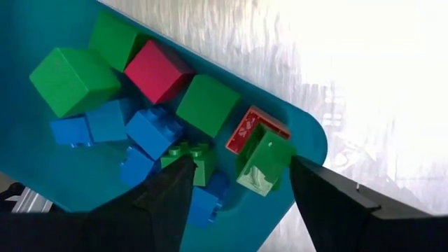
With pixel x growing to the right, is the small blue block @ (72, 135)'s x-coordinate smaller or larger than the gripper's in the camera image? Smaller.
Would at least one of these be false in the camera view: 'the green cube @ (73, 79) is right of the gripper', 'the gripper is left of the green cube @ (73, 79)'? Yes.
